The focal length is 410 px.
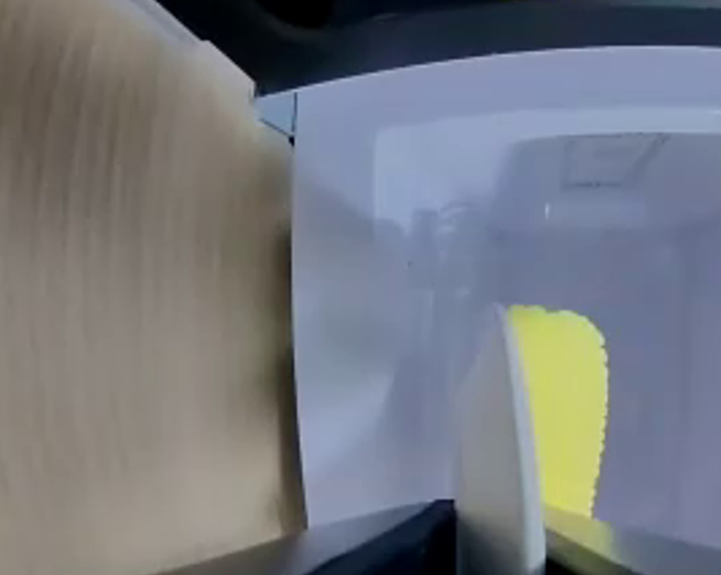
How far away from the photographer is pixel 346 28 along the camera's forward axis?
9.3 centimetres

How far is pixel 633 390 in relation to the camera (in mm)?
273

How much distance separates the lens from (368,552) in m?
0.073

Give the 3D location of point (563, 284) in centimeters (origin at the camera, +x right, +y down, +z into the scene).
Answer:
(15.7, -0.3, 29.2)

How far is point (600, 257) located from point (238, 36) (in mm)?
287

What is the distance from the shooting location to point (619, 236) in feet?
0.891

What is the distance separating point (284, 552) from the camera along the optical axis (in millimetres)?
76

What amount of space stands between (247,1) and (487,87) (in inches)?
2.58

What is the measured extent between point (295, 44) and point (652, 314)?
0.308 m

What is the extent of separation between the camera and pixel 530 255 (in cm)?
30.0

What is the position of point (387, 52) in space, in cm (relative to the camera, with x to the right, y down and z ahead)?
(0.5, -6.1, 9.9)

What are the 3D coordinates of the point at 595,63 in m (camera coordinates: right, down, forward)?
(0.057, -0.058, 0.084)

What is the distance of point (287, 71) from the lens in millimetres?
111

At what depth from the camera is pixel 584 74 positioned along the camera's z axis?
0.289 feet

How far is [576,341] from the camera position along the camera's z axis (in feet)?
0.390
